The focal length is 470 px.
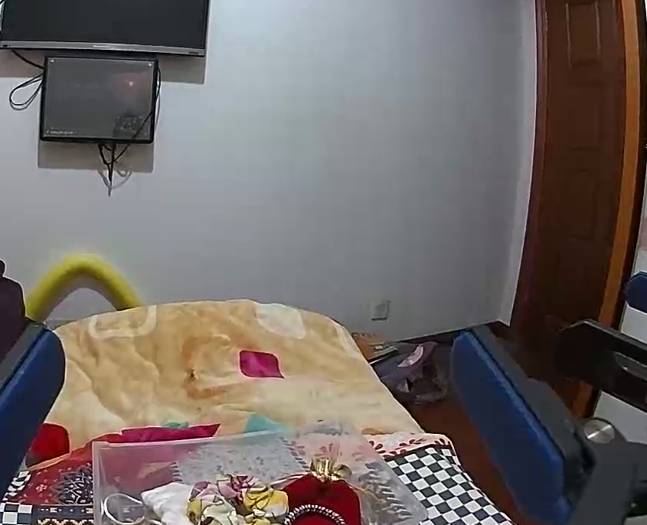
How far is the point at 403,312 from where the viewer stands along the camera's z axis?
7.409 feet

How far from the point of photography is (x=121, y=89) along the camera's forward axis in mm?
1369

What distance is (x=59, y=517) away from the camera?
354mm

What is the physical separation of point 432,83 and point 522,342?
1472mm

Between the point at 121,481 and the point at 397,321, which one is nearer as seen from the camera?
the point at 121,481

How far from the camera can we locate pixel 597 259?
78.37 inches

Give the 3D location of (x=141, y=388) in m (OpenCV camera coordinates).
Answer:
(-0.336, 0.248, 0.826)

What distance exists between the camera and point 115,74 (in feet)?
4.41

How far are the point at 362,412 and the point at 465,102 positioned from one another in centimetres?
174.5

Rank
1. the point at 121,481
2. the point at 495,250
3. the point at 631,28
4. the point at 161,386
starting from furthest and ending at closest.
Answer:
the point at 495,250, the point at 631,28, the point at 161,386, the point at 121,481

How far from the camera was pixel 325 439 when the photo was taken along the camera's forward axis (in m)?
0.47

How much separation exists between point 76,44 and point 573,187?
7.391 ft

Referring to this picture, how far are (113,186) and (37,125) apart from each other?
1.148ft

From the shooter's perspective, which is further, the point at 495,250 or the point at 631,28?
the point at 495,250

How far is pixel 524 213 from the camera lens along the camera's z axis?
2.42 metres

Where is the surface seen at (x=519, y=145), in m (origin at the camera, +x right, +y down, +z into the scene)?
(1.088, -0.603, 2.367)

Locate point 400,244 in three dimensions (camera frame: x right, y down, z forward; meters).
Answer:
(0.350, -0.077, 2.137)

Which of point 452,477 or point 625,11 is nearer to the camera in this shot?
point 452,477

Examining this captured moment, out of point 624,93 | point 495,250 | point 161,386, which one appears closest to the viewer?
point 161,386

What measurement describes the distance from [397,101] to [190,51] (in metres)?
0.92

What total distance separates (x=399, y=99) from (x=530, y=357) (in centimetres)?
148.5

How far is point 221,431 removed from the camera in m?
0.68

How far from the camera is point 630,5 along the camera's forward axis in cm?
108.1
